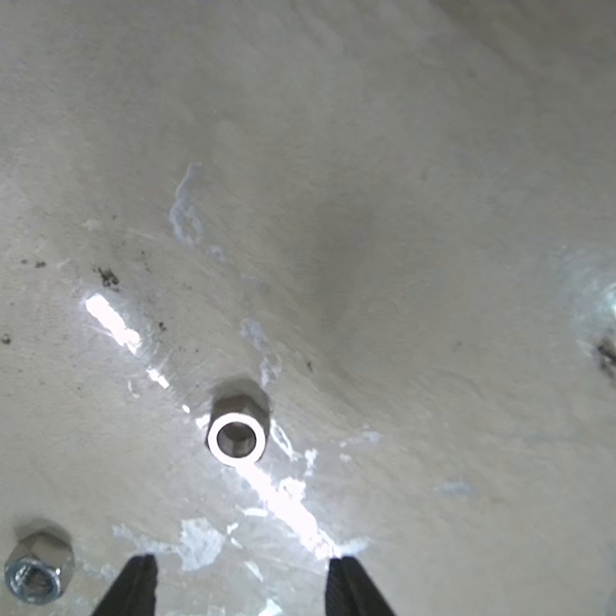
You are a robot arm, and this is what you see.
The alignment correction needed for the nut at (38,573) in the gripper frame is 67 mm left and 37 mm down.
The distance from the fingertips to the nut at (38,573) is 81 mm.
